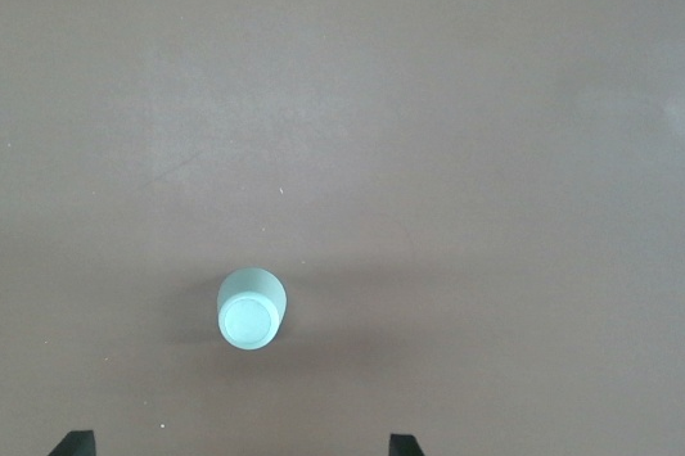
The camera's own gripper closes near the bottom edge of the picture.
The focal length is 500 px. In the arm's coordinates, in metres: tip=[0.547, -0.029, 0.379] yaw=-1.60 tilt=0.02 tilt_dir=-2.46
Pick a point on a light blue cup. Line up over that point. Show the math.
Light blue cup: at (253, 294)
Spot straight below the gripper: (263, 281)
Offset right in the picture ≈ -0.008 m
Offset up in the picture ≈ -0.006 m
Picture right, in the arm's axes = (cos(yaw), sin(yaw)) = (cos(-1.60), sin(-1.60)) = (-0.029, -1.000)
Picture up, in the arm's axes = (-sin(yaw), cos(yaw)) = (1.000, -0.029)
Move = offset right * picture right + offset up * picture up = -0.008 * (-0.029, -1.000) + (-0.006) * (1.000, -0.029) = (-0.006, 0.008) m
Goal = tip + move = (0.547, -0.029) + (-0.006, 0.008) = (0.541, -0.021) m
Distance to move = sqrt((-0.006)^2 + 0.008^2) = 0.010 m
Already lined up (within 0.02 m)? 0.010 < 0.02, so yes
